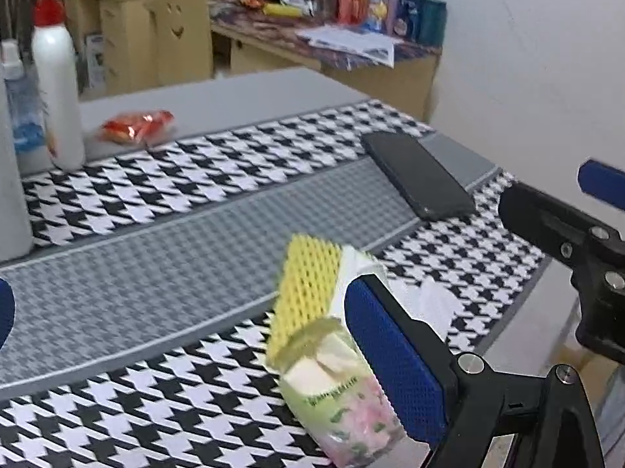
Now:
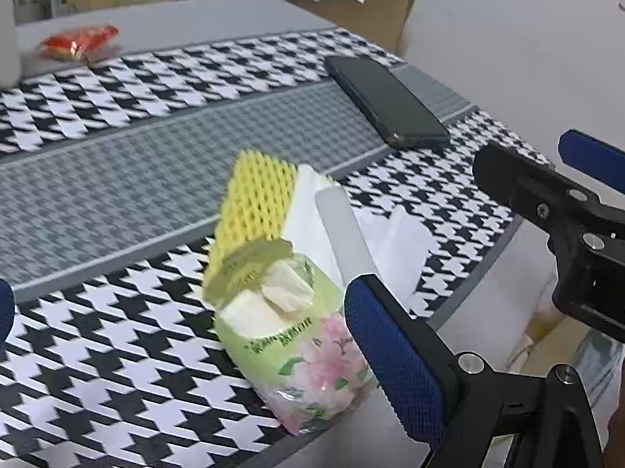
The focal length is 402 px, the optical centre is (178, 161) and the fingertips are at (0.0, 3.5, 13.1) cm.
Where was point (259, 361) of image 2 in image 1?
[315, 412]
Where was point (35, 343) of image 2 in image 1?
[125, 405]
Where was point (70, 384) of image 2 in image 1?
[158, 437]
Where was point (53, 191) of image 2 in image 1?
[129, 273]
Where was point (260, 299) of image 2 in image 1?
[315, 364]
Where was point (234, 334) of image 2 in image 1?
[295, 391]
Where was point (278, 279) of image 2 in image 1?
[329, 347]
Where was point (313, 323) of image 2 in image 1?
[358, 380]
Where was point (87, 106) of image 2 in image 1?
[150, 191]
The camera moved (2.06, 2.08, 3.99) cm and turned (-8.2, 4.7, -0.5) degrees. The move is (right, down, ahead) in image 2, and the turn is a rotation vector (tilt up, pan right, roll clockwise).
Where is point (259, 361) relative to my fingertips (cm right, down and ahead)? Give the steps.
Same point in image 1: (315, 412)
Lens distortion: too large to triangulate
Depth by eye ≈ 14.4 cm
Right of the camera ≈ 3.3 cm
Down from the camera ≈ 8.0 cm
From the fingertips = (right, down, depth) − fingertips = (3.3, 8.0, 14.4) − (0.0, 3.5, 13.1) = (3.3, 4.5, 1.3) cm
Between the fingers? no
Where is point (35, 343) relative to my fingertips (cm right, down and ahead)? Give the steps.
Same point in image 1: (125, 405)
Lens distortion: too large to triangulate
Depth by eye ≈ 16.7 cm
Right of the camera ≈ -6.7 cm
Down from the camera ≈ 8.6 cm
From the fingertips = (right, down, depth) − fingertips = (-6.7, 8.6, 16.7) − (0.0, 3.5, 13.1) = (-6.7, 5.1, 3.6) cm
Between the fingers? no
